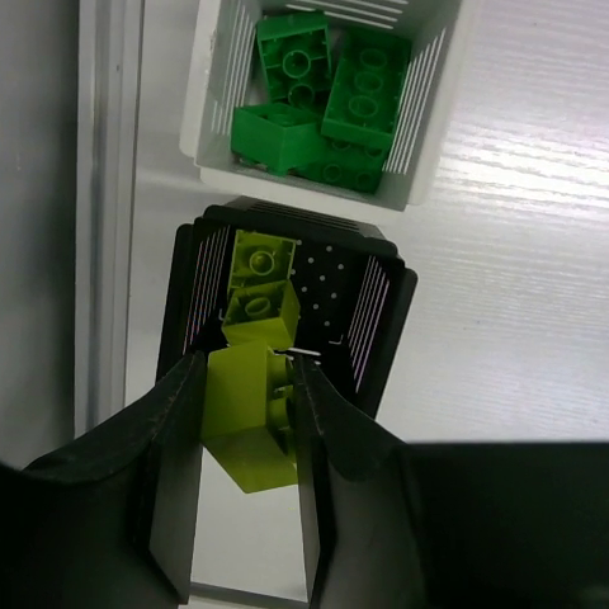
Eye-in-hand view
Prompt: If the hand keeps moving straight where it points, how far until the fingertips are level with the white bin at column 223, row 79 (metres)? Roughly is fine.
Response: 0.10 m

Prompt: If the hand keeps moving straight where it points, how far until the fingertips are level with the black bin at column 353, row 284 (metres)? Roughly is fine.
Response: 0.11 m

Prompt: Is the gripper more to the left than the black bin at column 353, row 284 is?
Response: yes

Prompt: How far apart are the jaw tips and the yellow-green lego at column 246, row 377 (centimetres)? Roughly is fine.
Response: 1 cm

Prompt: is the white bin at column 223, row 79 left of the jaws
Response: yes

